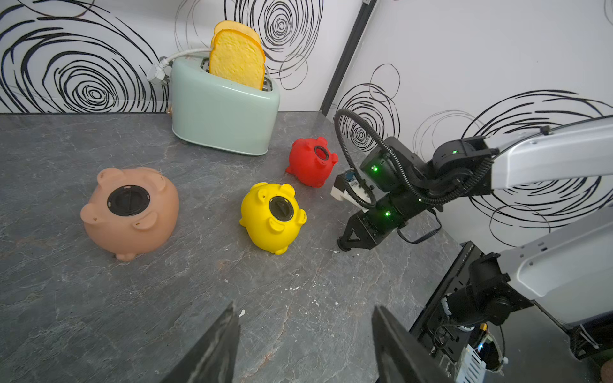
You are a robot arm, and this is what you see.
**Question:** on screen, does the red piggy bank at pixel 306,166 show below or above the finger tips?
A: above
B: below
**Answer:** A

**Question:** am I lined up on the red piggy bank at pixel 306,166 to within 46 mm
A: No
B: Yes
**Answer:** A

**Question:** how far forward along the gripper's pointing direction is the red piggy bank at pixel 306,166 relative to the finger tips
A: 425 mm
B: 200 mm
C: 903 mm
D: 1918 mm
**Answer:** A

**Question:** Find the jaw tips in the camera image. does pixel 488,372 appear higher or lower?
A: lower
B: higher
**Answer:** A

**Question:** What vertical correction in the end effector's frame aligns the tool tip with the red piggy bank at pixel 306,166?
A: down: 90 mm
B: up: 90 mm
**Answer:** A

